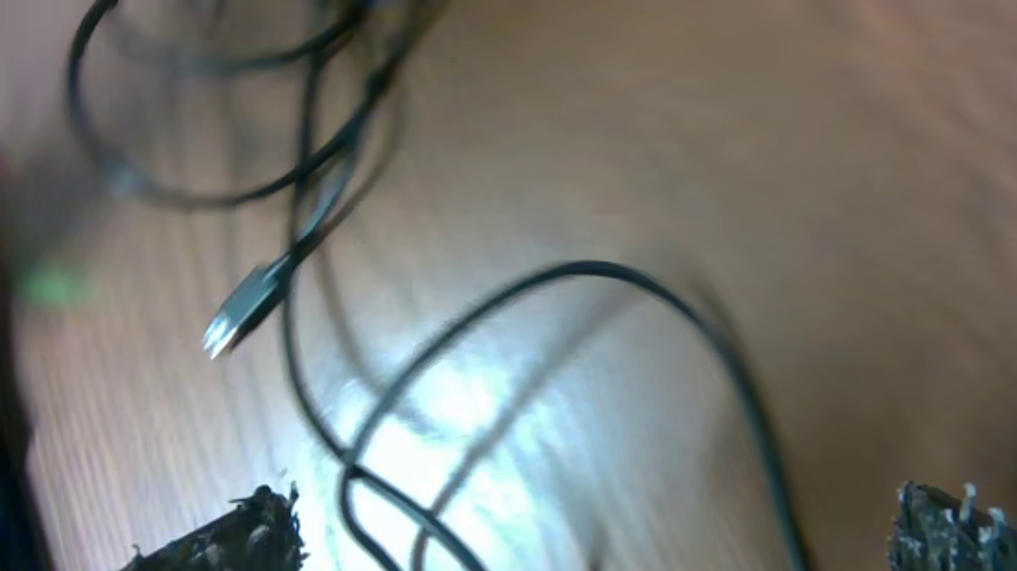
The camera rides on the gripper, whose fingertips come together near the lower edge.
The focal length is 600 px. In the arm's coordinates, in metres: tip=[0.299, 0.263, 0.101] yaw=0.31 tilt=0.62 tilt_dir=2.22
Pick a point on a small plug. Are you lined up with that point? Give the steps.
Small plug: pixel (260, 293)
Spot straight below the gripper: (658, 482)
Error right in the image ≈ -0.163 m
Error up in the image ≈ 0.070 m
Image right, in the arm's axes = (cos(yaw), sin(yaw)) = (cos(0.31), sin(0.31)) = (0.952, 0.305)
Image up, in the arm's axes = (-sin(yaw), cos(yaw)) = (-0.305, 0.952)
Move = error right · image right + error up · image up = -0.163 · (0.952, 0.305) + 0.070 · (-0.305, 0.952) = (-0.177, 0.017) m
New position = tip + move = (0.299, 0.263) + (-0.177, 0.017) = (0.122, 0.280) m
Length of the move = √((-0.177)² + 0.017²) = 0.178 m
Lined up (within 0.02 m)? 0.178 ≥ 0.02, so no
